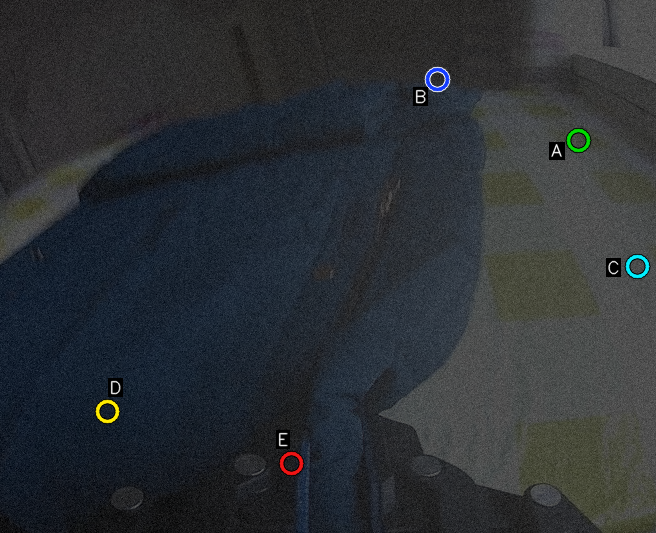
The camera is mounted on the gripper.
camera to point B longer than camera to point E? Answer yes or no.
Yes.
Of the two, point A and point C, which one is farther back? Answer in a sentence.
Comparing point C and point A, the more distant object is point A.
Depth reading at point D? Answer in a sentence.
The distance from the camera to point D is 14.3 centimeters.
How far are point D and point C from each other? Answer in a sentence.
The direct distance between point D and point C works out to 29.2 centimeters.
